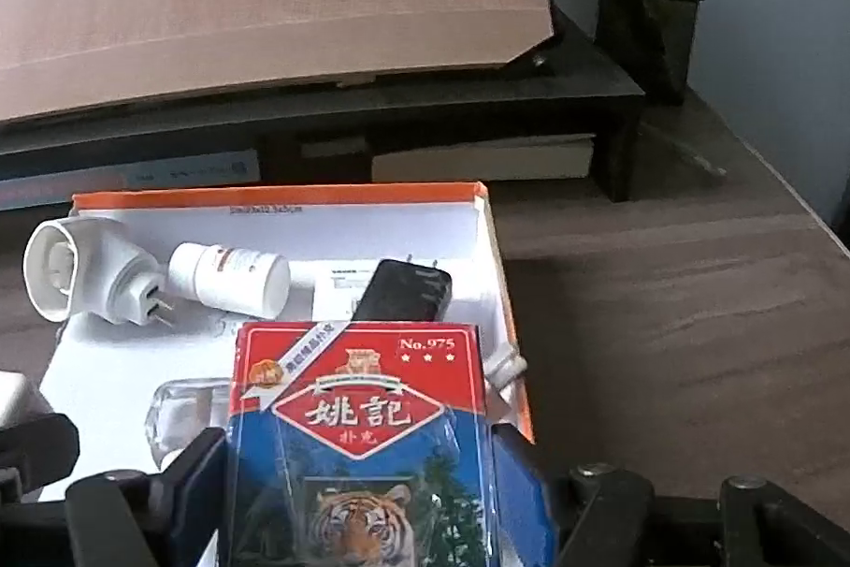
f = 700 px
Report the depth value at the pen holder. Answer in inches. 19.0 inches.
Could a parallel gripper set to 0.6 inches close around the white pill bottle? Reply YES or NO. NO.
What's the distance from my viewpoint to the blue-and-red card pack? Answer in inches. 5.0 inches.
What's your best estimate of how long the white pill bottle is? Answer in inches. 2.5 inches.
